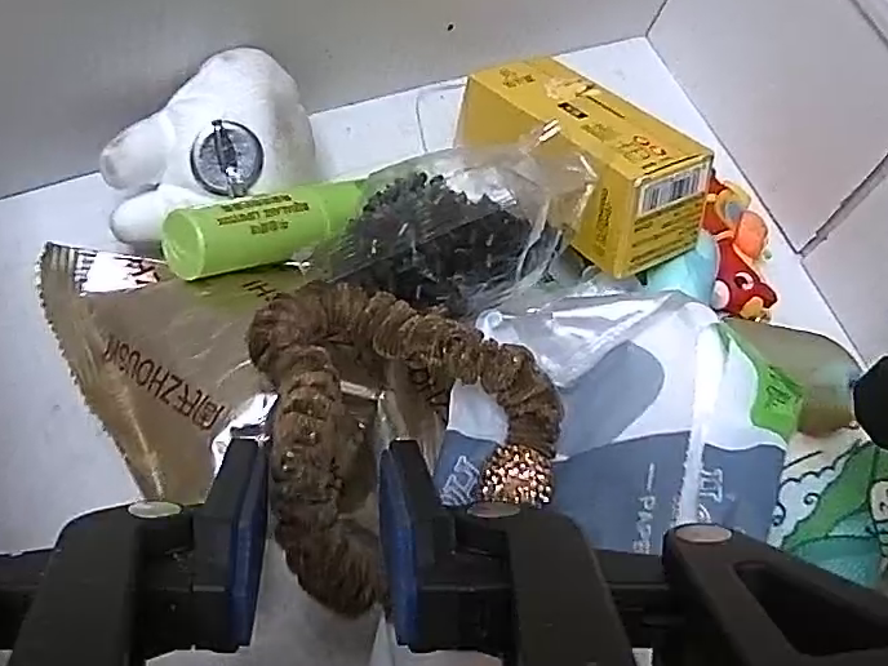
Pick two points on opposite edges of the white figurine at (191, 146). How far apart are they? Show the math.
Real span ≈ 5.3 cm
Edge pixels: (106, 180), (301, 103)
Span in pixels = √((301 − 106)² + (180 − 103)²) = 210 px
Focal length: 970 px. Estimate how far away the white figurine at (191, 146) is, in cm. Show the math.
Distance from the camera = focal length × real span ÷ span in pixels = 970 × 5.3 ÷ 210 = 24.5 cm
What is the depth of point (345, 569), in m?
0.16
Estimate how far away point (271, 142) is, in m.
0.24
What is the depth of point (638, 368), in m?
0.19
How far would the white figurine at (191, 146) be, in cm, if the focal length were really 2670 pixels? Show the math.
Distance from the camera = focal length × real span ÷ span in pixels = 2670 × 5.3 ÷ 210 = 67.4 cm
